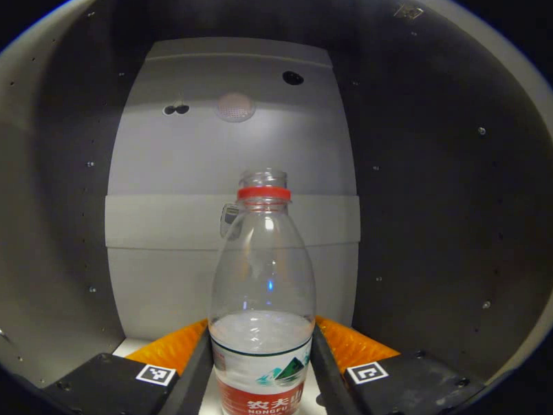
Prompt: the camera and the surface at (441, 263) more than 90 mm apart?
Response: yes

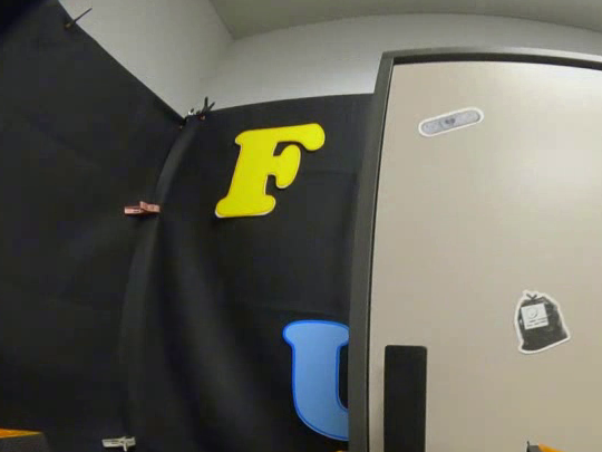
Prompt: the camera and the surface at (186, 412) more than 980 mm apart?
Response: no

